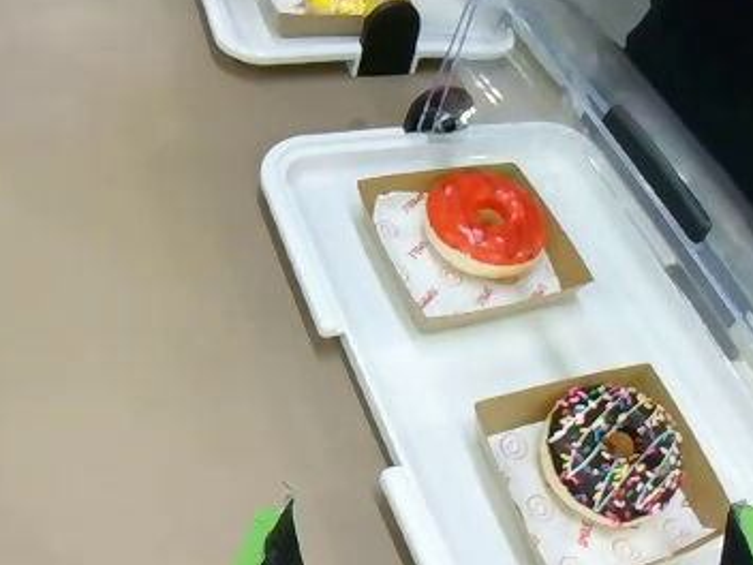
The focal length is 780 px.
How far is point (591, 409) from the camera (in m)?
0.484
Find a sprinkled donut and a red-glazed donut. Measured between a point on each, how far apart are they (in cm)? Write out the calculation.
Sprinkled donut: at (615, 444), depth ≈ 47.4 cm
Red-glazed donut: at (486, 227), depth ≈ 56.6 cm
Offset in the image plane ≈ 16.5 cm
Depth offset = 56.6 - 47.4 = 9.2 cm
Straight-line distance = √(offset in the image plane² + depth offset²) = √(16.5² + 9.2²) = 18.9 cm
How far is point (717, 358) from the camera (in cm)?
58.8
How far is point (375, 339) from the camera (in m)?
0.505
